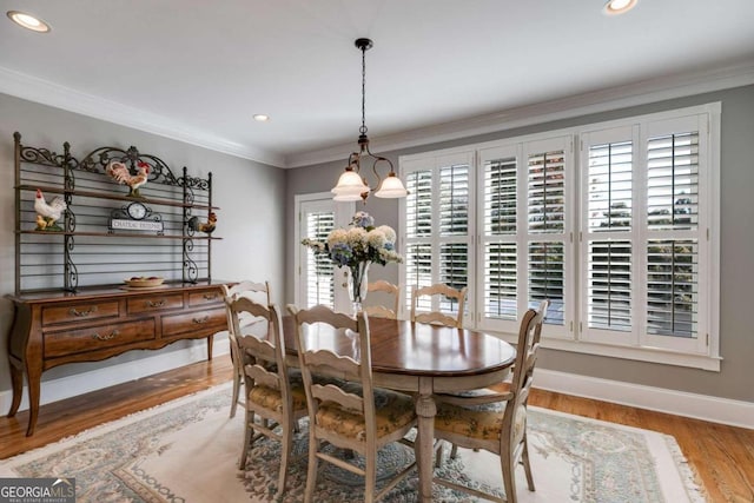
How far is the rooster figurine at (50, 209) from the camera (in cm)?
297.3
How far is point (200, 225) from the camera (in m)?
4.125
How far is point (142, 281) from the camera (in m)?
3.359
